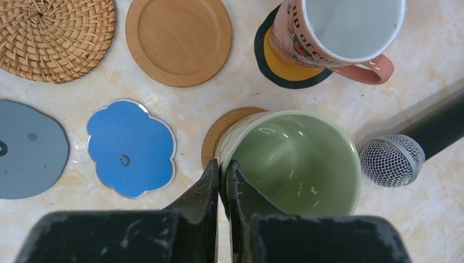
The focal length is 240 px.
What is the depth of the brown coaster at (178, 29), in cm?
20.3
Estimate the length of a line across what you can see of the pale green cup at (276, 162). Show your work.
Actual size ≈ 8.7 cm
Edges: (219, 162), (359, 162)
Size in pixels = 359 − 219 = 140 px
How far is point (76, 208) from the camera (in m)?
0.210
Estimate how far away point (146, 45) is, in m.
0.199
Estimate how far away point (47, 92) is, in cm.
19.4
